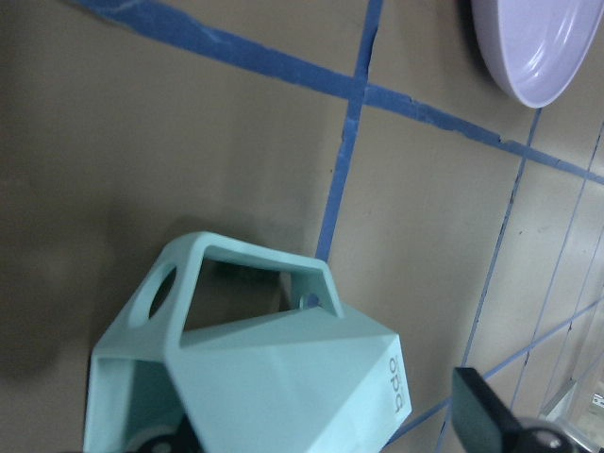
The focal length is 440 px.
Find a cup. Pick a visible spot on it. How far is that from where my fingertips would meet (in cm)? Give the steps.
Where the fingertips would meet: pixel (338, 385), depth ≈ 16.0 cm
Cup: pixel (284, 378), depth ≈ 13.3 cm
Ahead = object depth − fingertip depth = 13.3 − 16.0 = -2.7 cm
Right of the fingertips ≈ -1.8 cm
Down from the fingertips ≈ -1.2 cm
Distance = √(ahead² + right² + down²) = √((-2.7)² + (-1.8)² + (-1.2)²) = 3.5 cm
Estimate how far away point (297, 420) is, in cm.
12.6
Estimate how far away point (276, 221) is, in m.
0.186
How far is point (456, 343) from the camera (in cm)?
38.8
